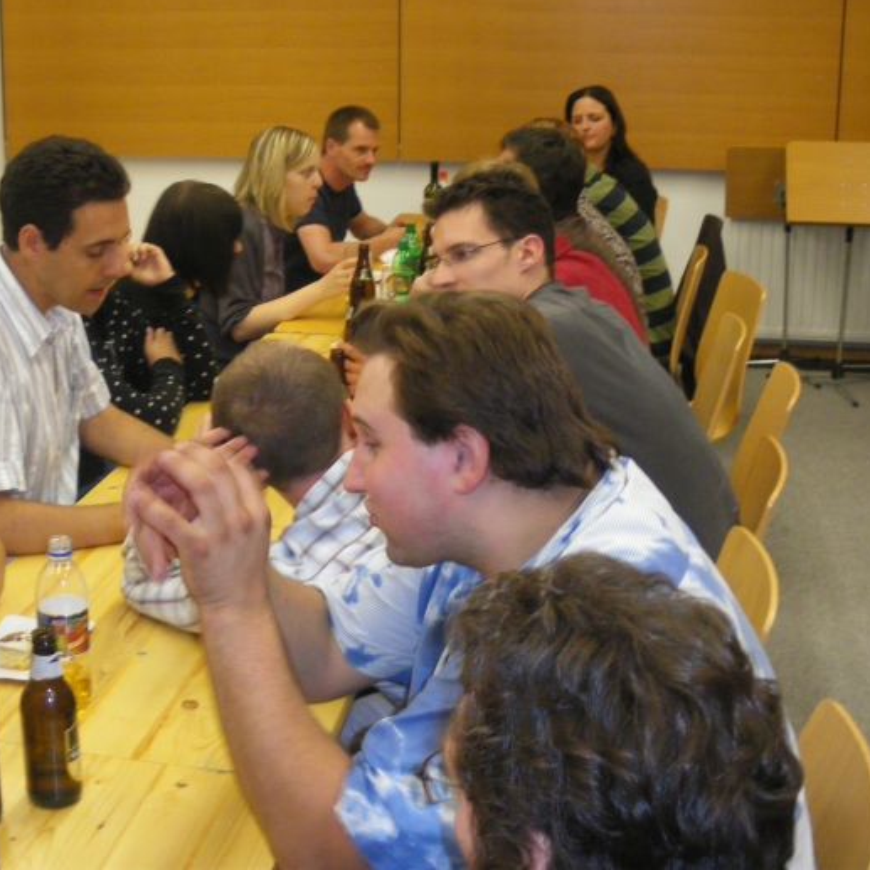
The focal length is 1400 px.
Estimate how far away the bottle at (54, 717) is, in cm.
153.5
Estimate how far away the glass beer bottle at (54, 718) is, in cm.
153.5
